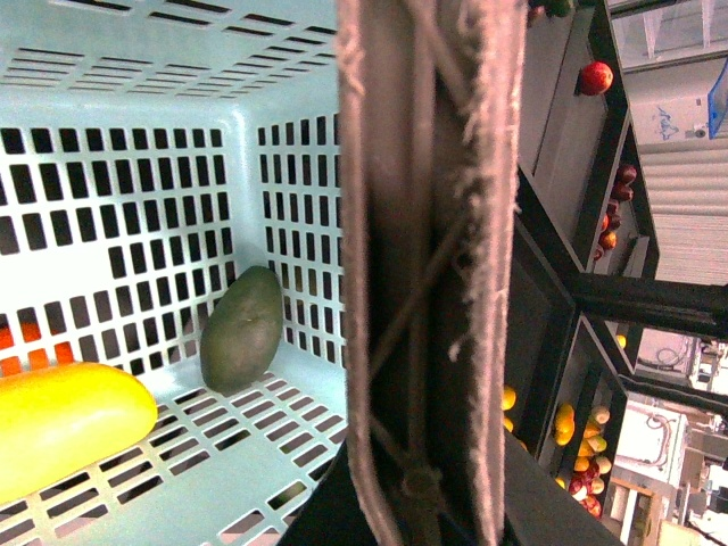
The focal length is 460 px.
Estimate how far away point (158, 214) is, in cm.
30.2
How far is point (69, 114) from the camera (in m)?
0.25
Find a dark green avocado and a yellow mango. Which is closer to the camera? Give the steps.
Dark green avocado: pixel (240, 331), depth ≈ 32.0 cm
Yellow mango: pixel (64, 439), depth ≈ 23.3 cm
Compare the depths: 23.3 < 32.0
Answer: yellow mango
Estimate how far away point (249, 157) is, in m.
0.33
